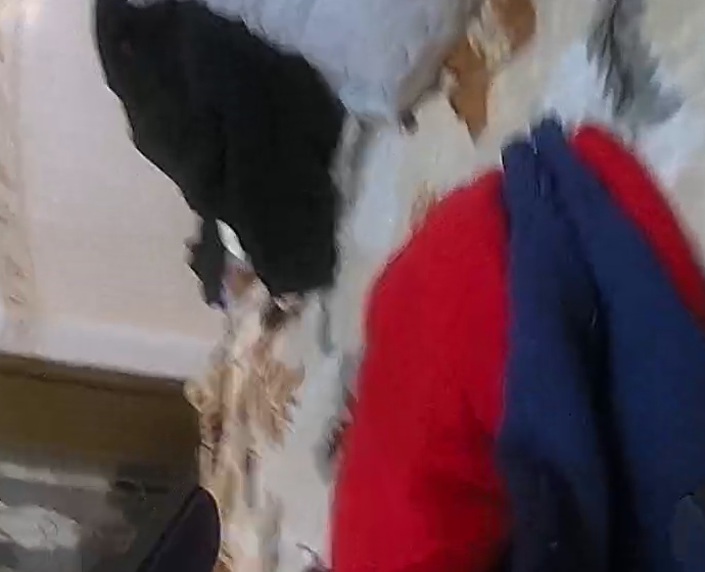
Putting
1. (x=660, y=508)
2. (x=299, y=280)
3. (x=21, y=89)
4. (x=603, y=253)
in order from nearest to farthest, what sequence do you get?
(x=660, y=508) → (x=603, y=253) → (x=299, y=280) → (x=21, y=89)

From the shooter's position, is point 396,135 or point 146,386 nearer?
point 396,135

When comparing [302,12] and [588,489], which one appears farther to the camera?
[302,12]

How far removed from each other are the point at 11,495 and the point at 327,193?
1.11 meters

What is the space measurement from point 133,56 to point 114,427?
94.1 centimetres

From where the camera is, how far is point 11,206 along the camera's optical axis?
1135 millimetres

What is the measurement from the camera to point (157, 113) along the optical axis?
2.357 ft

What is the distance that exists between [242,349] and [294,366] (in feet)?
0.47

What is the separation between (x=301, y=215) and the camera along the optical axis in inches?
23.74

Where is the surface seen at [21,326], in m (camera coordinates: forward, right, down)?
(1.417, -0.833, 0.091)

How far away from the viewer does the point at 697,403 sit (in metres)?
0.13

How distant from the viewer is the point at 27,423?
4.321 ft

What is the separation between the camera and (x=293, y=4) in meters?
0.38

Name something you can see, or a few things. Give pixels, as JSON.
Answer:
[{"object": "garment", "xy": [448, 411]}]

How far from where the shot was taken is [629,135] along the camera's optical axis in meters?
0.22

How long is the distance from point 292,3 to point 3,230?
1067 millimetres

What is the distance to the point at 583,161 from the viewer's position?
0.19 m

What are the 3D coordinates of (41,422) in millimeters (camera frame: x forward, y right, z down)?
(1332, -744, 309)
